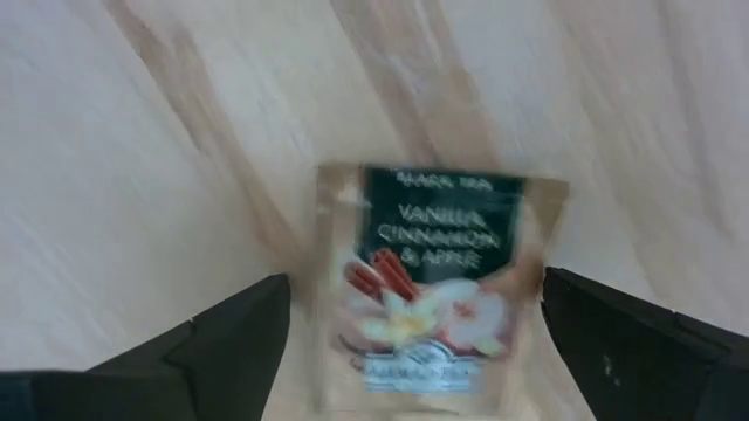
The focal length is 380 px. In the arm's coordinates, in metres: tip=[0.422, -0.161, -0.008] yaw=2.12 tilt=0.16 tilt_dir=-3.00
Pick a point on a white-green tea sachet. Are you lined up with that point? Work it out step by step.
White-green tea sachet: at (433, 281)
Going straight down, the gripper lands at: (412, 280)
Error right in the image ≈ 0.004 m
Error up in the image ≈ 0.005 m
Image right, in the arm's axes = (cos(yaw), sin(yaw)) = (cos(2.12), sin(2.12)) = (-0.522, 0.853)
Image up, in the arm's axes = (-sin(yaw), cos(yaw)) = (-0.853, -0.522)
Move = error right × image right + error up × image up = 0.004 × (-0.522, 0.853) + 0.005 × (-0.853, -0.522) = (-0.006, 0.001) m
New position = tip + move = (0.422, -0.161) + (-0.006, 0.001) = (0.416, -0.160) m
Length of the move = √((-0.006)² + 0.001²) = 0.006 m
Lined up (within 0.02 m)? 0.006 < 0.02, so yes
